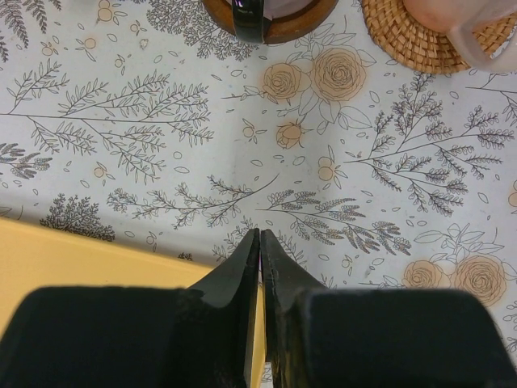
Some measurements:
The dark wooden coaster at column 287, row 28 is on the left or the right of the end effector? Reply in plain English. Right.
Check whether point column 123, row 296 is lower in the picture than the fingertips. Yes.
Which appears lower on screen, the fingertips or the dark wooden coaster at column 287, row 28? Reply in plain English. The fingertips are lower in the image.
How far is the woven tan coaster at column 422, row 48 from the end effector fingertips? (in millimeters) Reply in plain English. I'd put it at 180 mm.
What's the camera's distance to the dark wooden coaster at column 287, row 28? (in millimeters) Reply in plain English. Looks like 218 mm.
